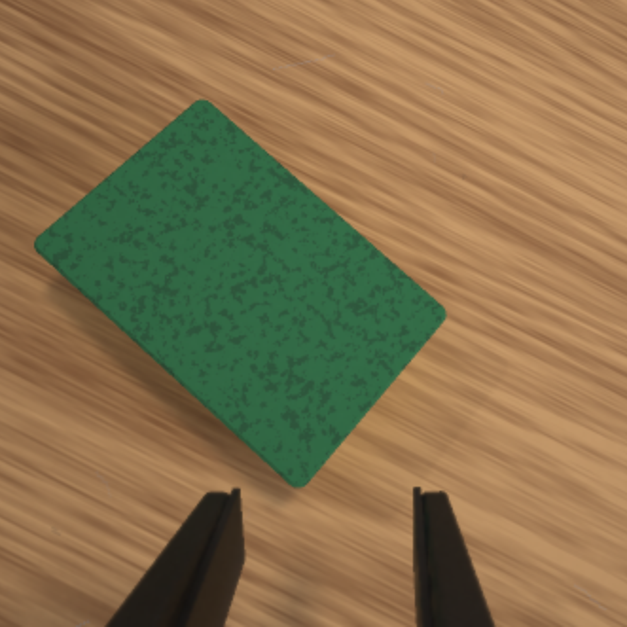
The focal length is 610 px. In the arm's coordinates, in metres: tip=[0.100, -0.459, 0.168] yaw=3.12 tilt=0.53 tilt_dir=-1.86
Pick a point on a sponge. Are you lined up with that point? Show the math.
Sponge: pixel (245, 288)
Spot straight below the gripper: (311, 478)
Error right in the image ≈ -0.020 m
Error up in the image ≈ 0.052 m
Image right, in the arm's axes = (cos(yaw), sin(yaw)) = (cos(3.12), sin(3.12)) = (-1.000, 0.022)
Image up, in the arm's axes = (-sin(yaw), cos(yaw)) = (-0.022, -1.000)
Move = error right × image right + error up × image up = -0.020 × (-1.000, 0.022) + 0.052 × (-0.022, -1.000) = (0.019, -0.052) m
Goal = tip + move = (0.100, -0.459) + (0.019, -0.052) = (0.119, -0.511) m
Length of the move = √(0.019² + (-0.052)²) = 0.055 m
Lined up (within 0.02 m)? 0.055 ≥ 0.02, so no
